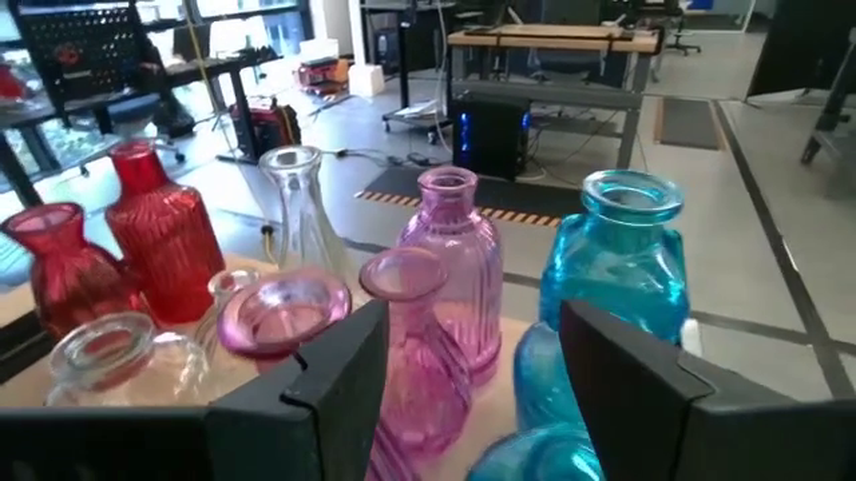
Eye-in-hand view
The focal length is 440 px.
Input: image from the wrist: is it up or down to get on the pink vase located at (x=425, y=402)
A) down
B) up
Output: A
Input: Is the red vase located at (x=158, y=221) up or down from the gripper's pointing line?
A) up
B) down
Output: B
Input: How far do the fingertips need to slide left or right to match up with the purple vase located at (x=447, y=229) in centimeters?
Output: left: 0.6 cm
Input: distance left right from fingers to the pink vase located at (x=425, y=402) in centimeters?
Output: left: 1.6 cm
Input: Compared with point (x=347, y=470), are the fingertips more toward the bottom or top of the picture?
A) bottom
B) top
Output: B
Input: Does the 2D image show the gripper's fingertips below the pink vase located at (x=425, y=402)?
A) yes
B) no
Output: B
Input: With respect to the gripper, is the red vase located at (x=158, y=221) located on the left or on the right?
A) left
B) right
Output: A
